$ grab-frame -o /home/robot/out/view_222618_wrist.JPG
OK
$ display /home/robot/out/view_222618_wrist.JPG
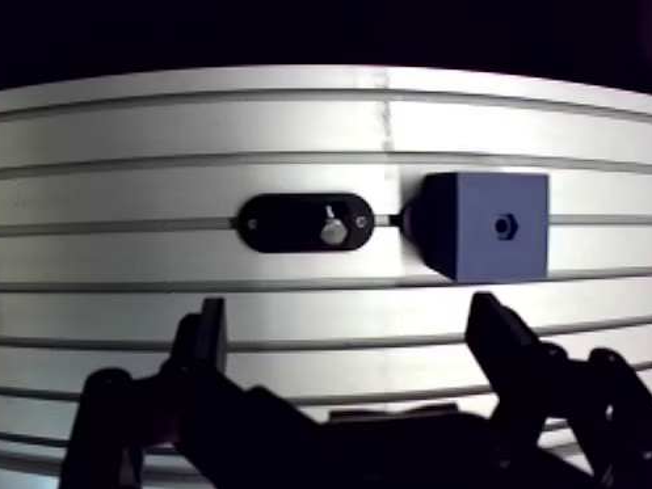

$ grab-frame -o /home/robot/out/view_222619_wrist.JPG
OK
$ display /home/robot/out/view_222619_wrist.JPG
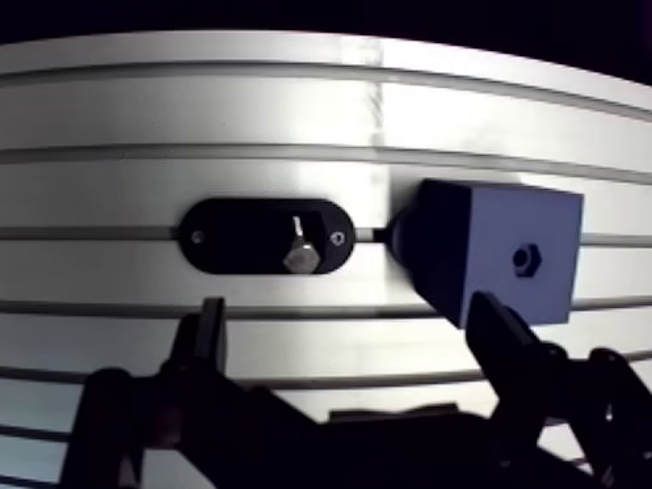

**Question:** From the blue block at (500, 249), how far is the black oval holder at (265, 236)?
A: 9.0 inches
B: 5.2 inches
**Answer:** B

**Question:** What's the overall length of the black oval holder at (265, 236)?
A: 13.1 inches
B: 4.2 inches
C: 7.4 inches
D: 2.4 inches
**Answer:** B

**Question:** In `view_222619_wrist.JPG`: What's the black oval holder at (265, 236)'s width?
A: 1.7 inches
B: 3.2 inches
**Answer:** A

